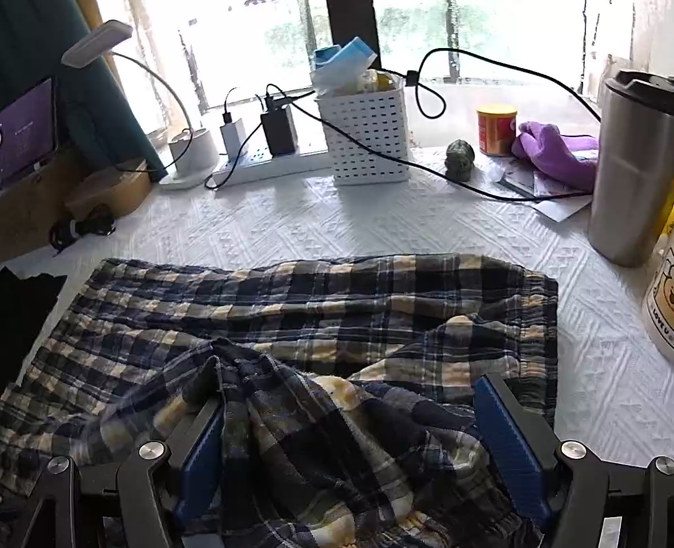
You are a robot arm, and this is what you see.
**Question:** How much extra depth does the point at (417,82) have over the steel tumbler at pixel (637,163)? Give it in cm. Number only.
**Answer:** 20.1

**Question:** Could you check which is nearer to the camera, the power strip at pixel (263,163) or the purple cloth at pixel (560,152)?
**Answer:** purple cloth

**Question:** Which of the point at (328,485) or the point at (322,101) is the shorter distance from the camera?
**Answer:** point at (328,485)

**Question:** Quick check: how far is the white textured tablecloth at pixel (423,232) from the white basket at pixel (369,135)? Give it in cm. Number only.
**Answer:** 13.2

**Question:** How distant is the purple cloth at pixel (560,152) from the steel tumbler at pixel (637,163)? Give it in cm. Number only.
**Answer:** 12.0

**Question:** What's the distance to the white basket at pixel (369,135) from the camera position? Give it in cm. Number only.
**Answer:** 36.8

